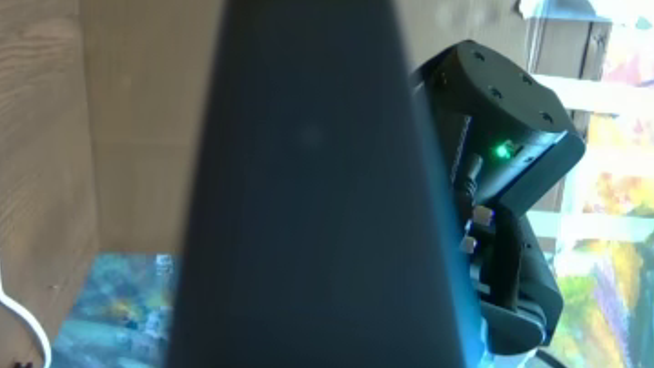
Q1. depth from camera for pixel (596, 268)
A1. 48.0 inches

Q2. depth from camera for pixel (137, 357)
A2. 45.8 inches

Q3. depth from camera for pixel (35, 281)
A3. 28.4 inches

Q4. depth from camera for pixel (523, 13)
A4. 40.0 inches

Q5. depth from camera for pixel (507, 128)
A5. 9.7 inches

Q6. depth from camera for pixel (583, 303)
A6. 49.1 inches

